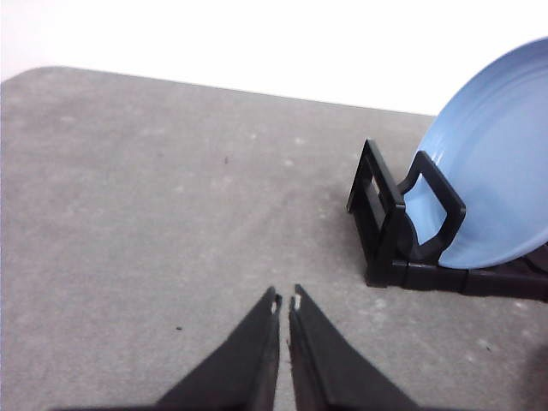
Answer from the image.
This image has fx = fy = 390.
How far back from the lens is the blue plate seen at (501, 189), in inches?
12.8 in
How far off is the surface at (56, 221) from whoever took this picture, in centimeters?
33.2 cm
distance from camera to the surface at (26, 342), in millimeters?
236 mm
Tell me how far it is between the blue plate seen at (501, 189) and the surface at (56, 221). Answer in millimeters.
375 mm
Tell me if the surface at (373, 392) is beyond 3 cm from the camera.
Yes
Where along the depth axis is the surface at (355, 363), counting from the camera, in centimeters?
8.1 cm
